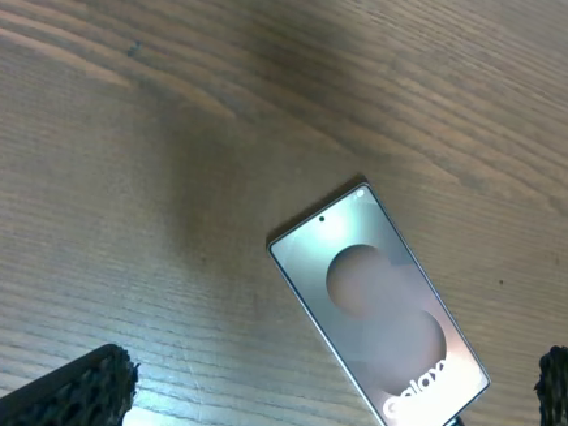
the surface at (31,249) z-depth:
0.244 m.
depth reading for the surface at (29,167):
0.249 m.
depth order the surface at (558,24) vs the surface at (214,8) - farther:
The surface at (558,24).
est. distance the surface at (117,179) to the surface at (558,24):
0.357 m.
the surface at (434,153) distance to camera:
0.291 m.
